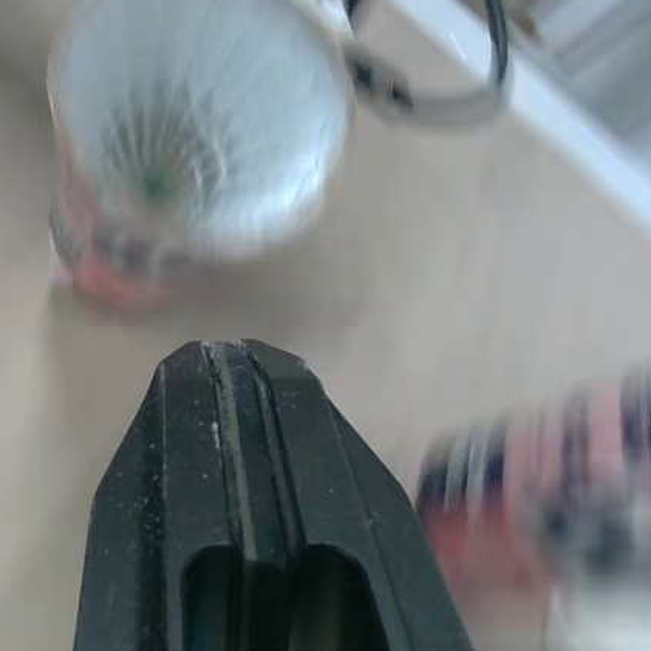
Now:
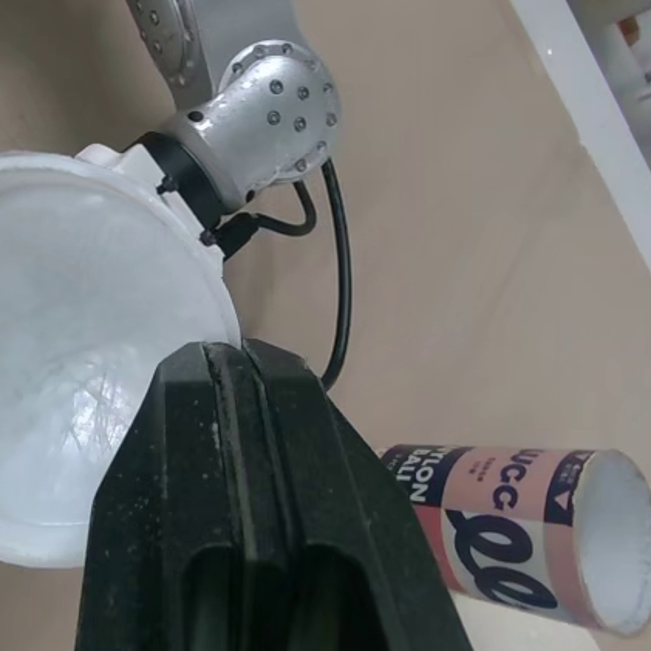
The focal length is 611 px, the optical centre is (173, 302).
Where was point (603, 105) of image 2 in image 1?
[528, 91]
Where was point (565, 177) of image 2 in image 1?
[516, 162]
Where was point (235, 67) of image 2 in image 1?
moved
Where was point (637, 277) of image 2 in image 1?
[625, 241]
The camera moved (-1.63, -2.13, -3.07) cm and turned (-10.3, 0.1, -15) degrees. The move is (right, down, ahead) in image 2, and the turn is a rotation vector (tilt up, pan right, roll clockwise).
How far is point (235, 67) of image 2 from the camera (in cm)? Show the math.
Match in image 1: it moved, so can't triangulate
Depth by eye ~ 23.3 cm
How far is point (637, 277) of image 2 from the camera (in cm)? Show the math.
Match in image 1: (625, 241)
Lens distortion: too large to triangulate
Depth by eye ~ 59.2 cm
